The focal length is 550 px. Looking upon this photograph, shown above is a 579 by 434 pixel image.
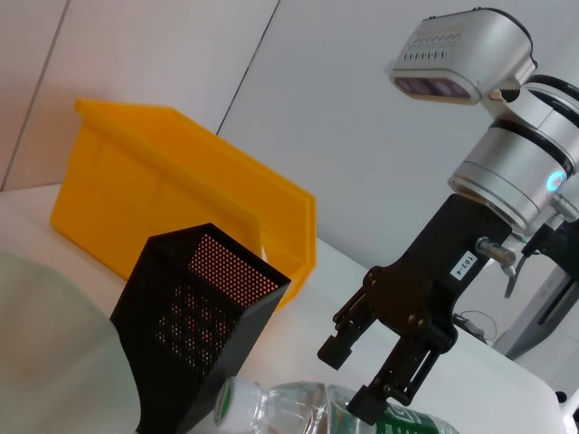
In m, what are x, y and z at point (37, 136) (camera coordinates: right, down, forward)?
(-0.225, -0.076, 0.509)

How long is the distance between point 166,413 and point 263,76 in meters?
0.597

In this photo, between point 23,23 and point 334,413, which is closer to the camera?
point 334,413

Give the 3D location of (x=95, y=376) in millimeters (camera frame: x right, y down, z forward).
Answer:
(-101, 85, 300)

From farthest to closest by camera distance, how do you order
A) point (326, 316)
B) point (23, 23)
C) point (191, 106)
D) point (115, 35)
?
1. point (191, 106)
2. point (326, 316)
3. point (115, 35)
4. point (23, 23)

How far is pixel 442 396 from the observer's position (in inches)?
22.36

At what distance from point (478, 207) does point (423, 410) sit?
0.875ft

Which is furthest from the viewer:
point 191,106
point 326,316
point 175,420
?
point 191,106

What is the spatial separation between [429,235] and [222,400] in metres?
0.169

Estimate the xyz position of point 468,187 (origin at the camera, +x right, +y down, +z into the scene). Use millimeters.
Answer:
(112, -19, 335)

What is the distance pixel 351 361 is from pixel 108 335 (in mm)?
288

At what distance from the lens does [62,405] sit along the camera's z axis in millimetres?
302

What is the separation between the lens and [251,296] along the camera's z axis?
0.373 m

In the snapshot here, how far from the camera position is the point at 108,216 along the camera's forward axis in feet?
1.518

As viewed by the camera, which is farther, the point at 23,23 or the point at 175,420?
the point at 23,23

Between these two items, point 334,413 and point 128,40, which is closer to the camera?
point 334,413

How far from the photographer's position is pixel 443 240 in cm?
34.1

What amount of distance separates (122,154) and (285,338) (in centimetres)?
22.4

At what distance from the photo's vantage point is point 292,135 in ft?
2.741

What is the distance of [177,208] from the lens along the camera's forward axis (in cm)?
43.4

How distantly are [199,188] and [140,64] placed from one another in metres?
0.233

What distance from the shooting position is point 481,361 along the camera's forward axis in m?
0.700

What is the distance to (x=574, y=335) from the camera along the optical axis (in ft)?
6.128
